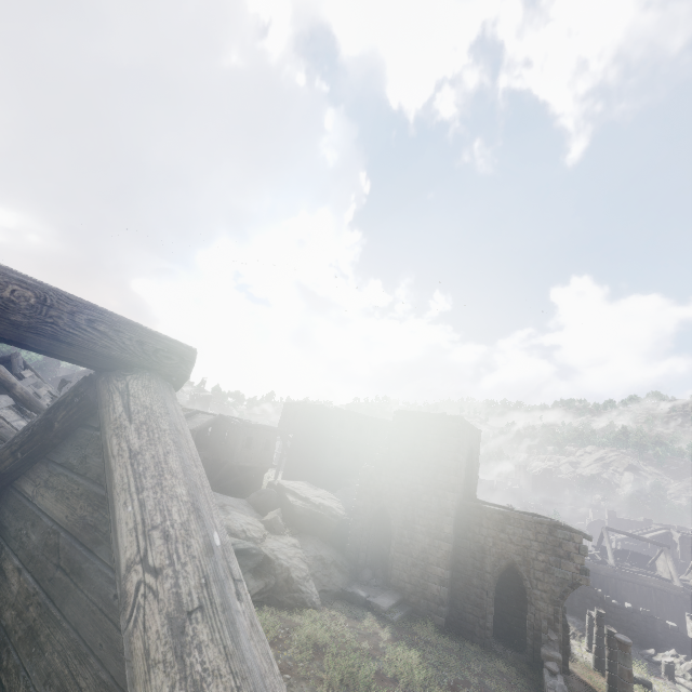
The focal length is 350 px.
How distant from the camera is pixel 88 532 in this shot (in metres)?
1.97

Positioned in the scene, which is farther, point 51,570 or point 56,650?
point 51,570

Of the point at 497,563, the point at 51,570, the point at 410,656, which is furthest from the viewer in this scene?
the point at 497,563

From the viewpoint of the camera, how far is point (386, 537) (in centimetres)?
2445

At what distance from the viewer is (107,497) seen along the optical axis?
67.6 inches

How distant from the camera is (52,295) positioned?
7.15 feet

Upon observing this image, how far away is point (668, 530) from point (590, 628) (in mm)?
33875

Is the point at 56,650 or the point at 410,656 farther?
the point at 410,656

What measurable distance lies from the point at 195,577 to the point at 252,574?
55.8 feet

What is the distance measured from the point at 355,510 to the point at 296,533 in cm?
368

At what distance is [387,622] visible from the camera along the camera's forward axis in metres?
15.9

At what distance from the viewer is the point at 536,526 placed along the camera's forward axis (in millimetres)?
17453

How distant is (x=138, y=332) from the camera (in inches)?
100

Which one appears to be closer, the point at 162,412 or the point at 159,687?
the point at 159,687

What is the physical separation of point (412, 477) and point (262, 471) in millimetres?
14580

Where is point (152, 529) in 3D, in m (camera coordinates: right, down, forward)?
(-0.85, 0.81, 1.53)

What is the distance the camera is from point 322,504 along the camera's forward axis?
2106 centimetres

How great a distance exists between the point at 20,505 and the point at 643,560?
53.0 metres

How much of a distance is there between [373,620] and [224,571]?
60.5 ft

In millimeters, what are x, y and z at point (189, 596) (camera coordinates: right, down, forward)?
(-597, 957, 1322)

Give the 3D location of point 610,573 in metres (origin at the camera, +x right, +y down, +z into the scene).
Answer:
(24.18, 20.81, 31.64)

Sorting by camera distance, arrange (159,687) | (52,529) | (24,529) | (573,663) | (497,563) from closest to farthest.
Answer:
(159,687), (52,529), (24,529), (497,563), (573,663)

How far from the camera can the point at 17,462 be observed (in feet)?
9.14
